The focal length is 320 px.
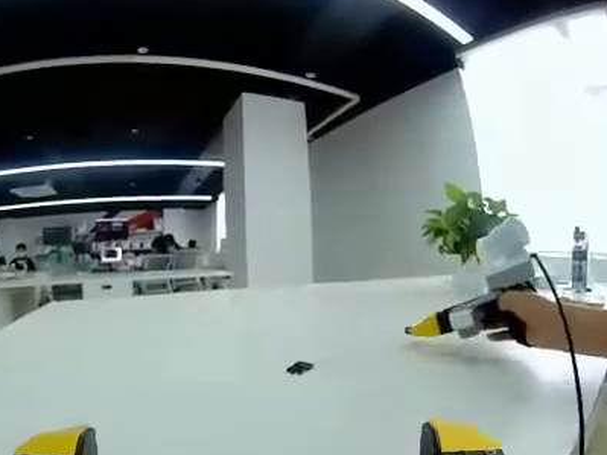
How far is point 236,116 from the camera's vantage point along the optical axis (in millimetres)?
3762

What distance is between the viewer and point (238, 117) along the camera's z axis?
12.256 feet

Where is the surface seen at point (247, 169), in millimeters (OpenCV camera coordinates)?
(-622, -667, 3608)

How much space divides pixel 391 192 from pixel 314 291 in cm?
250.6

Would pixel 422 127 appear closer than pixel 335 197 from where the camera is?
Yes

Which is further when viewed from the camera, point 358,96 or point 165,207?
point 165,207

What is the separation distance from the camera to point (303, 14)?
2.295m

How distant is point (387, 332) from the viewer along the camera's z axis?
0.494 metres

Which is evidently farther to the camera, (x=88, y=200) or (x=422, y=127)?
(x=88, y=200)

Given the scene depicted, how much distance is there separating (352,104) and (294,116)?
2.469 ft

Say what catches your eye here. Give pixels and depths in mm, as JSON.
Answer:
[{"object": "bench", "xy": [204, 416], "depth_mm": 221}]

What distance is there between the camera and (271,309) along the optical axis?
2.338ft

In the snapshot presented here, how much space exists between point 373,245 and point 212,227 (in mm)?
2945

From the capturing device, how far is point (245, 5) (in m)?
2.151

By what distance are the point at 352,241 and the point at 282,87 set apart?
1.987 m

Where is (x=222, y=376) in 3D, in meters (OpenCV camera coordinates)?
(-0.084, 0.159, 0.312)

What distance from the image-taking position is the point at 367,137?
3607 mm

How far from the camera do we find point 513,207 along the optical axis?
221.4 centimetres
